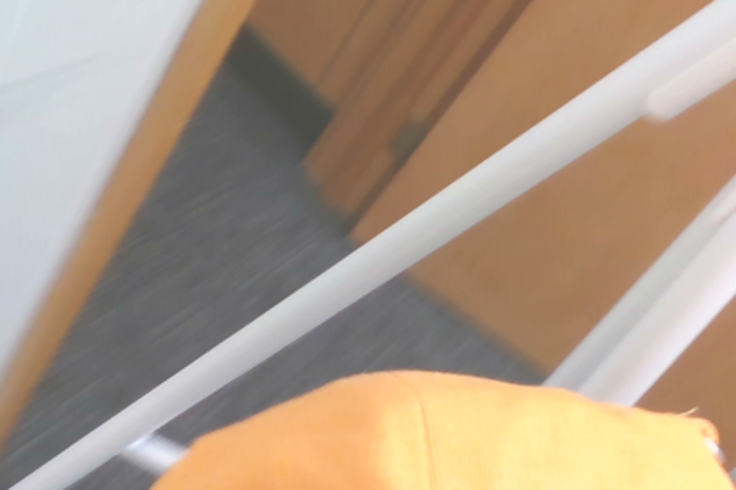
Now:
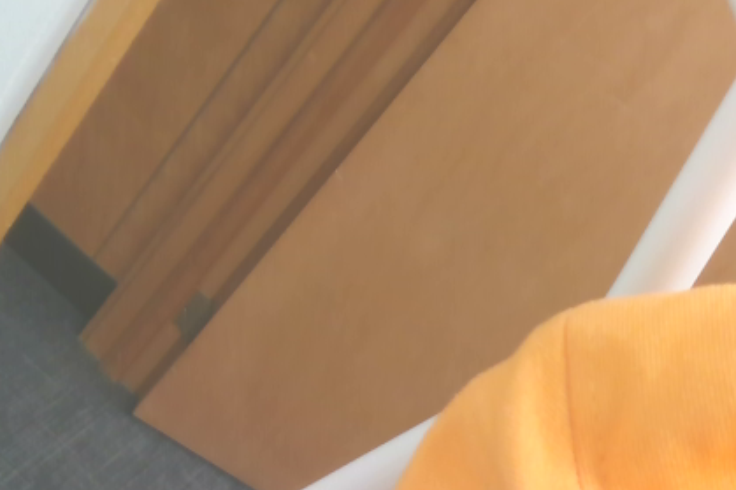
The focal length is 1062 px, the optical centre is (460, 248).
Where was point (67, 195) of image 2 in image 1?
[288, 27]
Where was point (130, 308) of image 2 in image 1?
[347, 136]
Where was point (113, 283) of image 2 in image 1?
[333, 109]
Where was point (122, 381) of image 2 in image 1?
[340, 206]
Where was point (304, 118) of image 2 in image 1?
out of view
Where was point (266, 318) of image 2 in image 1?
[473, 144]
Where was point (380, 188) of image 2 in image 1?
[588, 8]
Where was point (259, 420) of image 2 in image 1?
[466, 245]
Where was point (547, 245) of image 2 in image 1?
out of view
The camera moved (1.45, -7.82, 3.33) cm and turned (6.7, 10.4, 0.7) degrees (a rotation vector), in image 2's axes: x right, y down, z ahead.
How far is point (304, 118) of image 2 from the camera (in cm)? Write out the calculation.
Match in image 1: out of view, so can't triangulate
Estimated depth: about 159.5 cm
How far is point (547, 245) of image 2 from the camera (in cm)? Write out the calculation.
Match in image 1: out of view, so can't triangulate
Estimated depth: about 163.7 cm
